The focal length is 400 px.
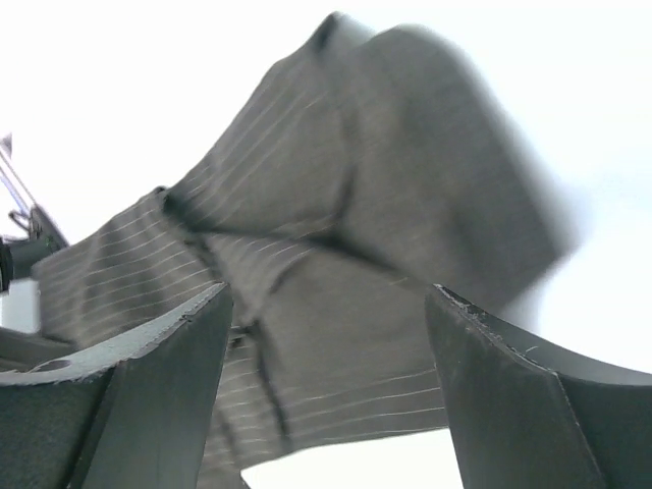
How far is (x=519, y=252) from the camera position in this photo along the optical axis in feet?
0.691

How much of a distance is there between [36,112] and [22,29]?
0.388 ft

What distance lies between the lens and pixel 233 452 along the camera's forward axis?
0.379 metres

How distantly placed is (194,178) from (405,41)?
0.734 ft

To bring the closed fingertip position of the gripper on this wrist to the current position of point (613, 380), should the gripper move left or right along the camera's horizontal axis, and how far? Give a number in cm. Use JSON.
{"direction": "right", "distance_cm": 4.7}

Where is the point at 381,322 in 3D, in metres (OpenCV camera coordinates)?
(0.034, 0.053, 0.257)

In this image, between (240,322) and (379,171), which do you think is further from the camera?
(240,322)

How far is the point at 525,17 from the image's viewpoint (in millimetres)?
202

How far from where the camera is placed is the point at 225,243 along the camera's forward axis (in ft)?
1.108

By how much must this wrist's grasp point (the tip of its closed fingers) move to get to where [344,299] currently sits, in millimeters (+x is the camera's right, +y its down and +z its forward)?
(12, 22, 121)

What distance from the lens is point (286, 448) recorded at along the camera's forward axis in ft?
1.097

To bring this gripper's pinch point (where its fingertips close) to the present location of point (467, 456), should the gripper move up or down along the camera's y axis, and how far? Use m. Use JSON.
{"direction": "down", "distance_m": 0.042}

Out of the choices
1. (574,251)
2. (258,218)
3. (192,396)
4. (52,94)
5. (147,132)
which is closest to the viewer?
(192,396)

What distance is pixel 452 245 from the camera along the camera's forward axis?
0.226 m

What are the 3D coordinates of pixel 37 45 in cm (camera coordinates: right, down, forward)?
(-42.0, -28.0, 57.0)

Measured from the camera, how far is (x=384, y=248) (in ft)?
0.816

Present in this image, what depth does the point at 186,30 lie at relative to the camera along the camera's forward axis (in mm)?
365

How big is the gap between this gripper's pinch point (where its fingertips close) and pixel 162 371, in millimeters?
71

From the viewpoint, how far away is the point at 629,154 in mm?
186

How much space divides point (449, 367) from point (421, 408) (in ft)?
0.475

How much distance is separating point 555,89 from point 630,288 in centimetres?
10.5

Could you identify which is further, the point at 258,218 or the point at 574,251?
the point at 258,218

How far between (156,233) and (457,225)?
0.281 metres

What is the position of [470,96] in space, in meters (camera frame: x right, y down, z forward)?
(0.076, -0.078, 0.215)

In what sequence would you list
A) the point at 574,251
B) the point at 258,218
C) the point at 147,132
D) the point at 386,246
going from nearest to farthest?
1. the point at 574,251
2. the point at 386,246
3. the point at 258,218
4. the point at 147,132

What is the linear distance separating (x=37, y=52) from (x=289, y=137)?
20.88 inches

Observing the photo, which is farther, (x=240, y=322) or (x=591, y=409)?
(x=240, y=322)
